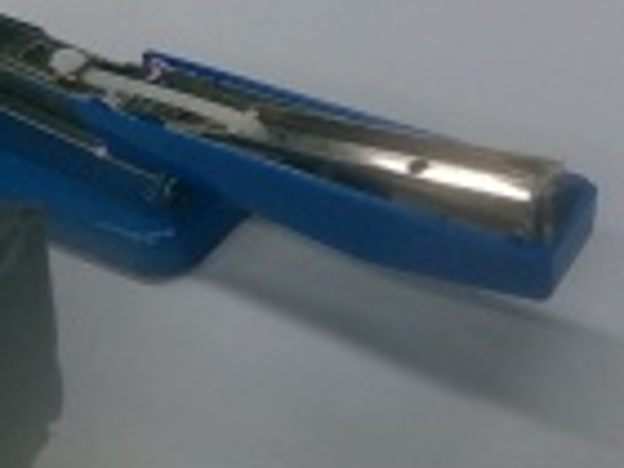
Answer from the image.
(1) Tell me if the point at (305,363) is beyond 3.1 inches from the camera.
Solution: yes
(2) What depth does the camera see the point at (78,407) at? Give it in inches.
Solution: 7.7 inches
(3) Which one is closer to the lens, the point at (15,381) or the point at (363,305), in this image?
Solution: the point at (15,381)
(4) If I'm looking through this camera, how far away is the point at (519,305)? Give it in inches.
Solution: 7.9 inches
